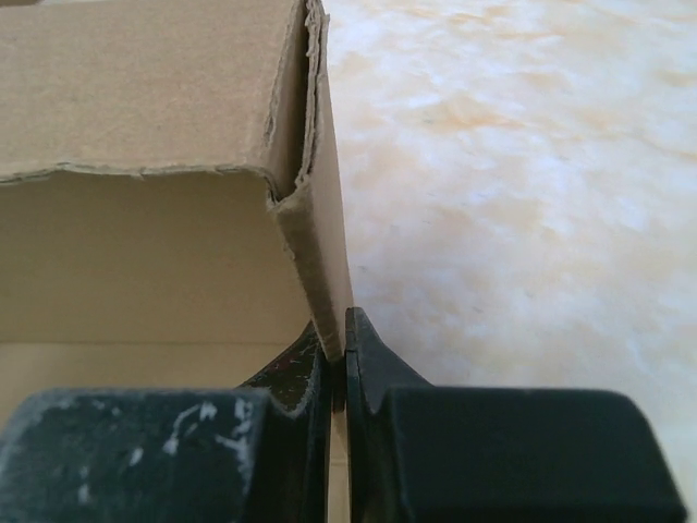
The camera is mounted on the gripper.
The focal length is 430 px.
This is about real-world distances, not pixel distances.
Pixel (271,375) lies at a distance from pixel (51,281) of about 17cm.
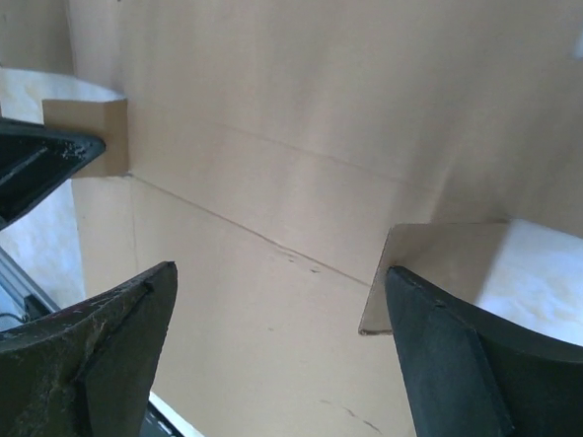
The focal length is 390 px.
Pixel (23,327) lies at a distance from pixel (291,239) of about 16cm.
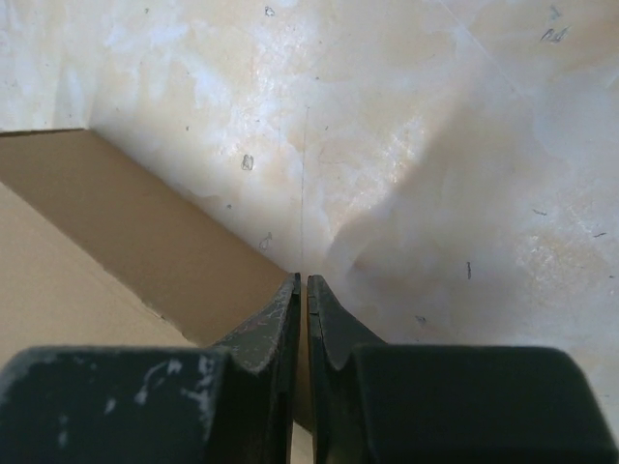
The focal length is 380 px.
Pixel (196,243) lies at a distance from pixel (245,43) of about 9cm.
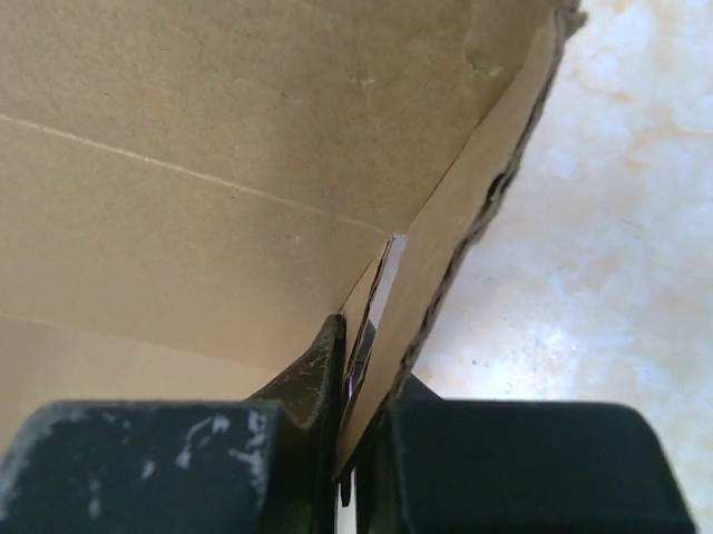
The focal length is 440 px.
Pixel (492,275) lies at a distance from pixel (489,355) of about 5cm.
